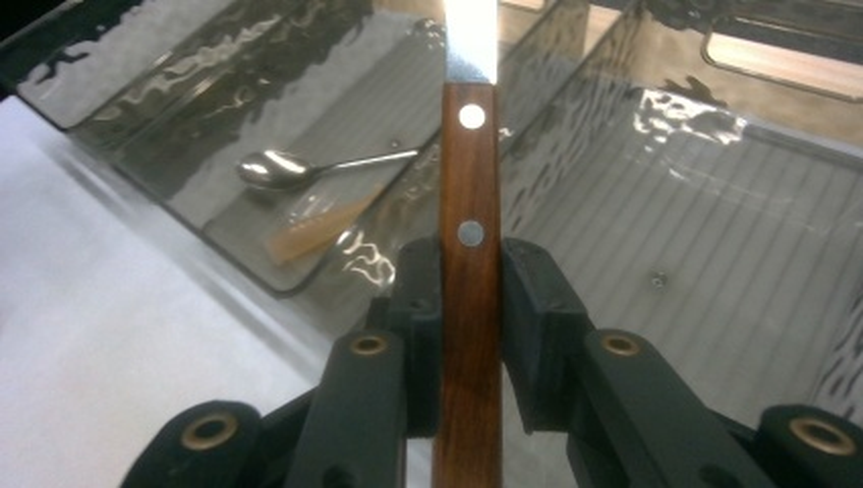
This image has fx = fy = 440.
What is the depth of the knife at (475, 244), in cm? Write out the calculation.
Actual size ≈ 1.1 cm
Opposite edges: (442, 244), (499, 244)
Size in pixels = 499 - 442 = 57 px
Distance = focal length * actual size / size in pixels = 440 * 1.1 / 57 = 8.5 cm
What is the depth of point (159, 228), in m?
0.311
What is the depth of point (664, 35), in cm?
26.1
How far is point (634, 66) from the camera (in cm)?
27.5
